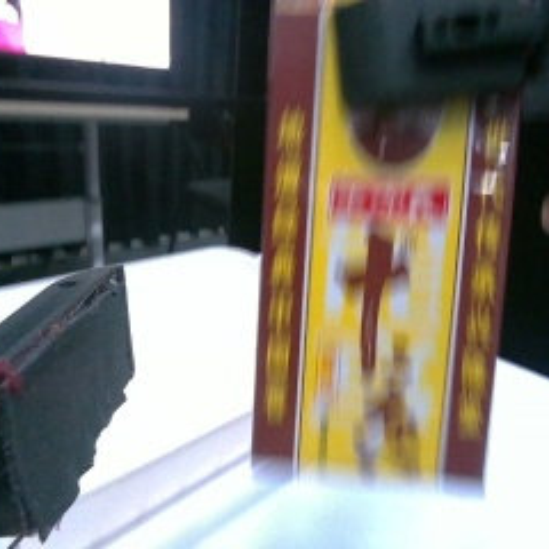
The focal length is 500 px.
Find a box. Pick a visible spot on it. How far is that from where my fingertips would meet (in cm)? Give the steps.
Where the fingertips would meet: pixel (346, 307), depth: about 11.4 cm
Box: pixel (390, 177), depth: about 10.4 cm
Ahead = object depth - fingertip depth = 10.4 - 11.4 = -1.0 cm
Right of the fingertips: about 0.8 cm
Down from the fingertips: about -2.8 cm
Straight-line distance = sqrt(ahead^2 + right^2 + down^2) = sqrt((-1.0)^2 + 0.8^2 + (-2.8)^2) = 3.1 cm
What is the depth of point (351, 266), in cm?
10.8
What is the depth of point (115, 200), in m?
2.408
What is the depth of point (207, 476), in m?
0.296
